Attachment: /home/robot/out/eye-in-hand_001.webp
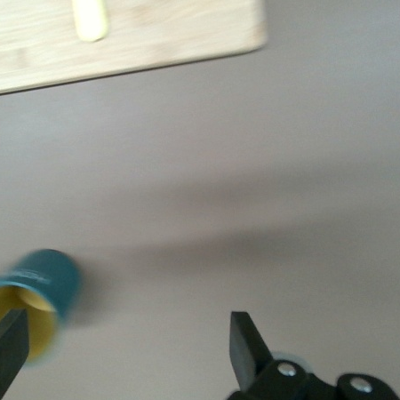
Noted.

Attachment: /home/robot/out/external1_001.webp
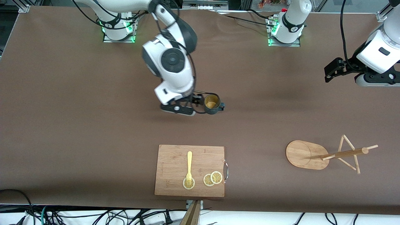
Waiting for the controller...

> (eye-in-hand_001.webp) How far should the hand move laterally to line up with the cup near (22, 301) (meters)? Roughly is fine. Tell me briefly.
Approximately 0.13 m left.
